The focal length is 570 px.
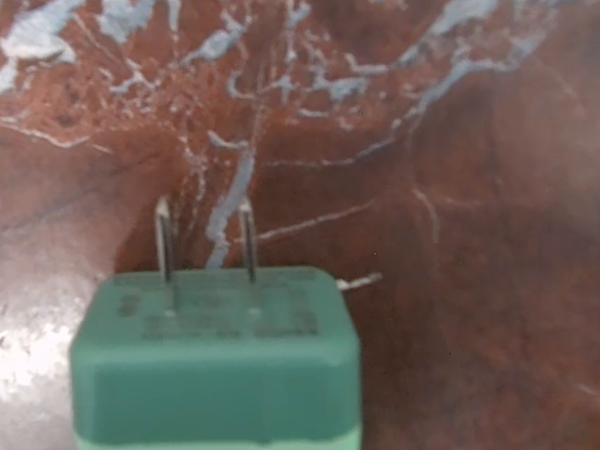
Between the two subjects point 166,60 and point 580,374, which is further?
point 580,374

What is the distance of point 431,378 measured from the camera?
0.373ft

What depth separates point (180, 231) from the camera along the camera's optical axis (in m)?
0.099

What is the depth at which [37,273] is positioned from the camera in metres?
0.099

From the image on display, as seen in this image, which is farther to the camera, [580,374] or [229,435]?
[580,374]

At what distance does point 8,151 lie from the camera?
0.091 metres

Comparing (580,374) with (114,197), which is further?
(580,374)

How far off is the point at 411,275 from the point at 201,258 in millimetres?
37

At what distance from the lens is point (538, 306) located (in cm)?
11.1

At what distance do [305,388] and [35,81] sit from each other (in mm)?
62

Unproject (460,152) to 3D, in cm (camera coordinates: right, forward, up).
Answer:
(2.6, 10.1, 1.2)

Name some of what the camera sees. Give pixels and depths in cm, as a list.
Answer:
- green plug (218, 417): 8.1 cm

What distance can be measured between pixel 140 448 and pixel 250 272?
0.031 metres

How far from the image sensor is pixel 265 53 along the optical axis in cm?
9.2

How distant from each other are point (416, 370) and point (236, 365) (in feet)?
0.148

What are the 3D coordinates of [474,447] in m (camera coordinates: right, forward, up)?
(0.032, 0.119, -0.039)

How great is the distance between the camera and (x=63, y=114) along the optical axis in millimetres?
91

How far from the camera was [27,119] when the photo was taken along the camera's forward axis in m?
0.090
